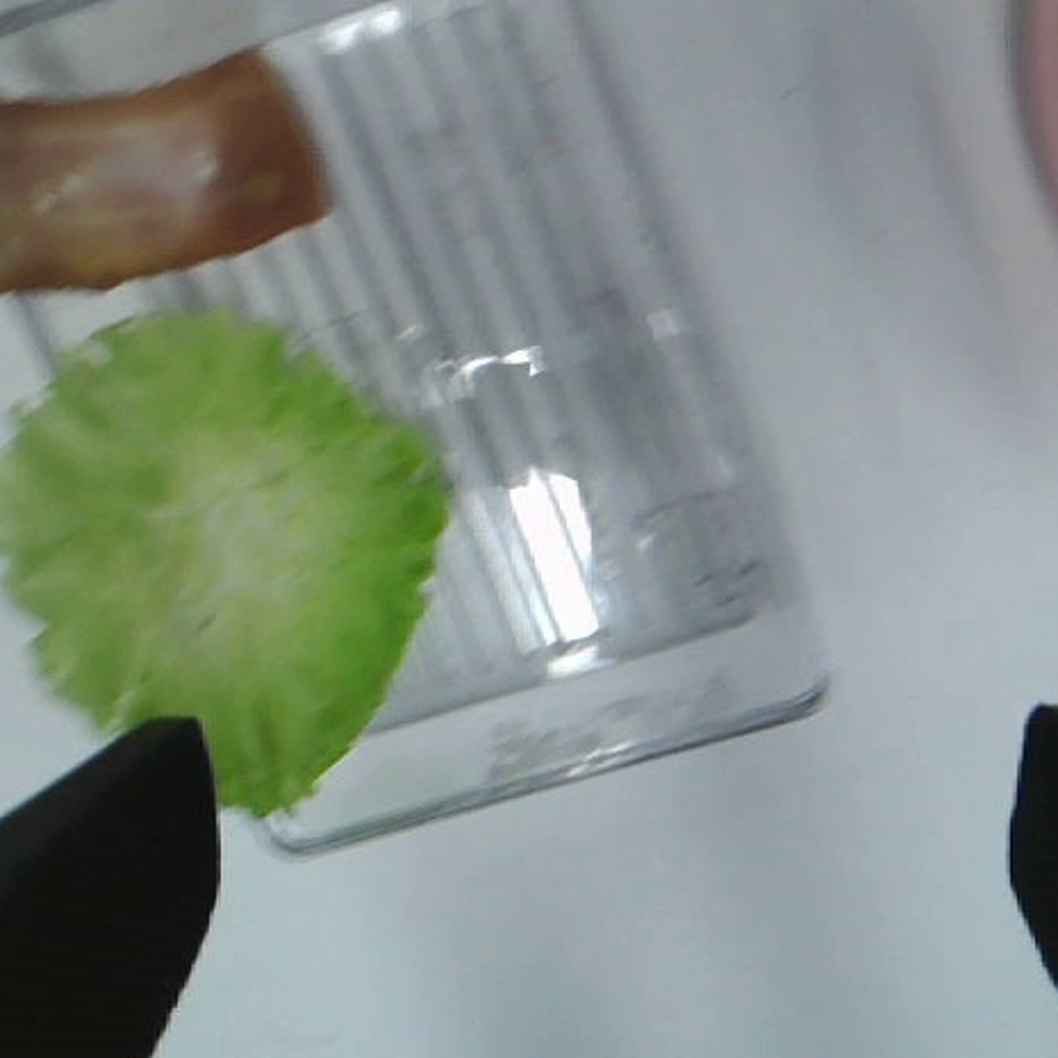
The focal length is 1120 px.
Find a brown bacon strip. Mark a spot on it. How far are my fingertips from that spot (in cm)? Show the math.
Where the fingertips would meet: pixel (611, 791), depth ≈ 12.1 cm
Brown bacon strip: pixel (108, 192), depth ≈ 26.1 cm
Ahead = object depth − fingertip depth = 26.1 − 12.1 = 14.0 cm
Right of the fingertips ≈ -11.6 cm
Down from the fingertips ≈ -10.2 cm
Straight-line distance = √(ahead² + right² + down²) = √(14.0² + (-11.6)² + (-10.2)²) = 20.8 cm
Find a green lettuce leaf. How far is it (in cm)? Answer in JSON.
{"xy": [215, 529], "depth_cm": 25.5}
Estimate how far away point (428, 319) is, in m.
0.277
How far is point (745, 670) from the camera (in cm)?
29.4
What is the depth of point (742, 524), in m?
0.286
